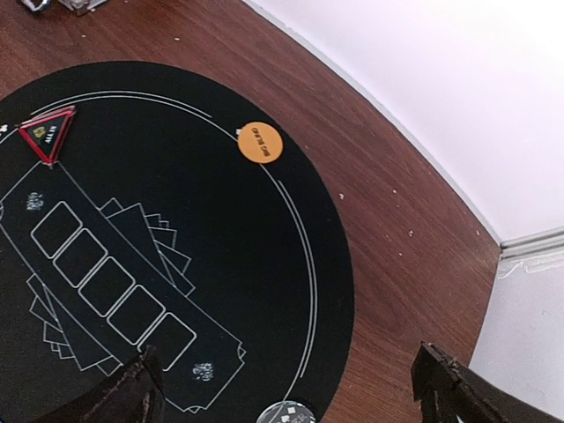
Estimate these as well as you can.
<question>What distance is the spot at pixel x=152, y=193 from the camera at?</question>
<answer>approx. 25.8 cm</answer>
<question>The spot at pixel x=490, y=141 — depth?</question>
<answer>approx. 36.1 cm</answer>
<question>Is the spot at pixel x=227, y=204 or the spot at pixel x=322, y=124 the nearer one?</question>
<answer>the spot at pixel x=227, y=204</answer>
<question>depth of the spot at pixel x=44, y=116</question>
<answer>approx. 22.4 cm</answer>
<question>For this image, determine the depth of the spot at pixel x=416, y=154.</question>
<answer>approx. 41.4 cm</answer>
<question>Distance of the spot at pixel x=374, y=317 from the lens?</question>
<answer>approx. 31.5 cm</answer>
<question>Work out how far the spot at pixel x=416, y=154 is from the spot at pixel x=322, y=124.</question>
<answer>approx. 16.1 cm</answer>
